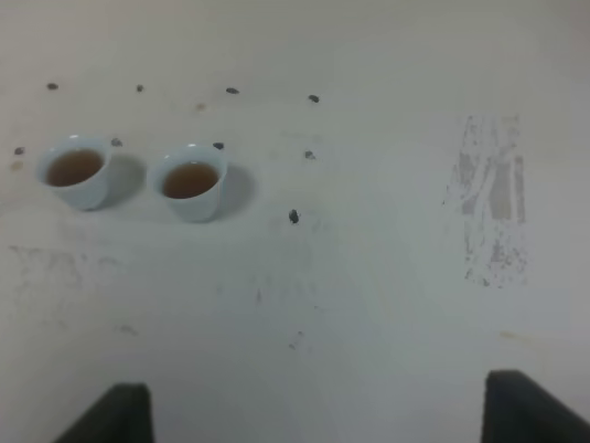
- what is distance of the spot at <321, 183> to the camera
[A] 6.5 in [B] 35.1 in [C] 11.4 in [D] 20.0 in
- [D]
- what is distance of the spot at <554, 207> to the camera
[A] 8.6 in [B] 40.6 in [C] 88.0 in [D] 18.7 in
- [D]
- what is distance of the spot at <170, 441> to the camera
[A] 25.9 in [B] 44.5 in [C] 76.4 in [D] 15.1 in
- [D]
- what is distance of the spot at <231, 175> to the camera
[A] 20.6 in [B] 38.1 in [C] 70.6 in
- [A]
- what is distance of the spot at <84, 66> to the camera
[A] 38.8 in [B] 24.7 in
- [B]
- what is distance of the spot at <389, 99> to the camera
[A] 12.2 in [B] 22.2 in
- [B]
